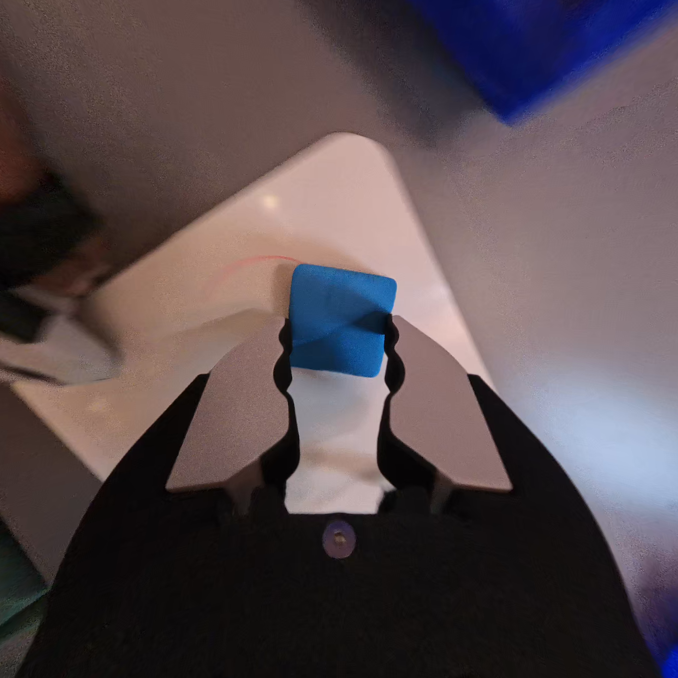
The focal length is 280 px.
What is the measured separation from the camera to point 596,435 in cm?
18.2

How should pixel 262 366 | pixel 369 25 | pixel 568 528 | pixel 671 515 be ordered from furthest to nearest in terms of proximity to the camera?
pixel 671 515, pixel 369 25, pixel 262 366, pixel 568 528

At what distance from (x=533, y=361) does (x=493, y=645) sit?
163mm

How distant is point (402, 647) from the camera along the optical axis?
3.9 cm

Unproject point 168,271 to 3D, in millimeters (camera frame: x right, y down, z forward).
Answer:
(-88, -35, 148)

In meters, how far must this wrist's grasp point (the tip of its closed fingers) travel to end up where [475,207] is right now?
0.09

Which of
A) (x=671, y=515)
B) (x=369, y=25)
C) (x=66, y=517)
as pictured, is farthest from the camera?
(x=671, y=515)

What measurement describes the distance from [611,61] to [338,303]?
0.17 metres

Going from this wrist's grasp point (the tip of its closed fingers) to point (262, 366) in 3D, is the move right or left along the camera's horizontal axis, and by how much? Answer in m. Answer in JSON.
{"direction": "left", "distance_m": 0.025}

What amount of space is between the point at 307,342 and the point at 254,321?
0.123 feet

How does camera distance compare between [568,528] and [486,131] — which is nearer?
[568,528]

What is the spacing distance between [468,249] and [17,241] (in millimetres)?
187

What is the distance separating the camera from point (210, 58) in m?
0.13

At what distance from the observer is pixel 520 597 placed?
0.04 m

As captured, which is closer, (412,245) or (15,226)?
(15,226)

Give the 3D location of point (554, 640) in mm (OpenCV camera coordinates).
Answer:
(30, 41, 39)

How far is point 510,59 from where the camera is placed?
0.10m

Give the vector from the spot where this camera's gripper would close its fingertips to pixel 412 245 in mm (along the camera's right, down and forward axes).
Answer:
(39, -41, 6)

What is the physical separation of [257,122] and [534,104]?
0.12 metres

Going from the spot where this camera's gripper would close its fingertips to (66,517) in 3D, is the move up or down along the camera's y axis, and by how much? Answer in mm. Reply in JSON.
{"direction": "down", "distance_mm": 120}

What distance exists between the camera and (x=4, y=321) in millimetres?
90

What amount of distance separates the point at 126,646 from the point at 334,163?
0.17m

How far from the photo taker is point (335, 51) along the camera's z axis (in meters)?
0.13

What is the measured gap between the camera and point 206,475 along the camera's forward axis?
0.208 ft

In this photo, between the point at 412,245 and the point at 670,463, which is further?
the point at 670,463

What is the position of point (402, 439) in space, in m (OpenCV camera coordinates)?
(0.016, 0.025, 0.071)

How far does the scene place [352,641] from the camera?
3.9 centimetres
